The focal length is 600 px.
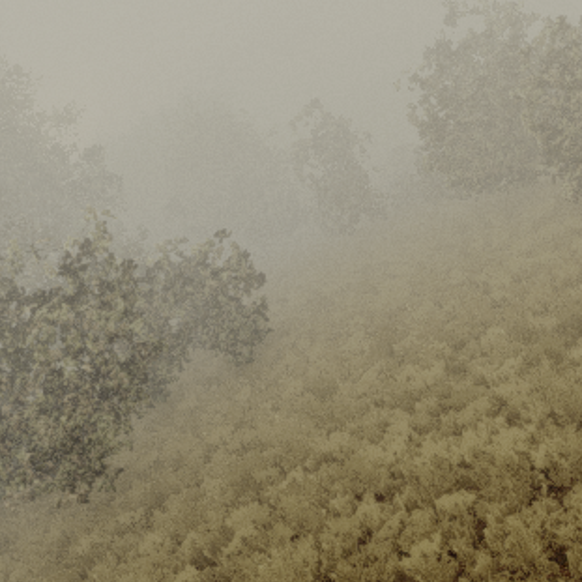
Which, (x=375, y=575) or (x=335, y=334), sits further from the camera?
(x=335, y=334)

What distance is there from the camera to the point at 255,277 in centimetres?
1761

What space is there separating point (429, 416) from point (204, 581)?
4142 millimetres

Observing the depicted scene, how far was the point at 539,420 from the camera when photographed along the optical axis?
302 inches

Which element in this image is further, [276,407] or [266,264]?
[266,264]

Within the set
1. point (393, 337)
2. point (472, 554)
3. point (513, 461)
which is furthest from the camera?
point (393, 337)

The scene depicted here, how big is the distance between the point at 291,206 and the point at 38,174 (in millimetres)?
19982

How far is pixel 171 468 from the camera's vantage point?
12847mm

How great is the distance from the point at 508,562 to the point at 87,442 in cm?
911

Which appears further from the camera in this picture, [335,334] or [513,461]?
[335,334]

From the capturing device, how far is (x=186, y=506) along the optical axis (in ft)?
32.1

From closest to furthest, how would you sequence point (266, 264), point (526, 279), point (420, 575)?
point (420, 575)
point (526, 279)
point (266, 264)

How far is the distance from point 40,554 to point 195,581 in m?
5.24

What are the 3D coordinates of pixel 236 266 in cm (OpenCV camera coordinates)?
(-149, -65, 1729)

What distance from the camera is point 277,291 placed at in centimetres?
2832

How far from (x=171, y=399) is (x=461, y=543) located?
13655 millimetres

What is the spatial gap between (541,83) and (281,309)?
1259 centimetres

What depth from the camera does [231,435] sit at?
41.3ft

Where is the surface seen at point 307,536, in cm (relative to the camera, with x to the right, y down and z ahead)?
(24, 322, 765)

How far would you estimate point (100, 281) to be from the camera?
1218 centimetres

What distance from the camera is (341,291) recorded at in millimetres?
21694
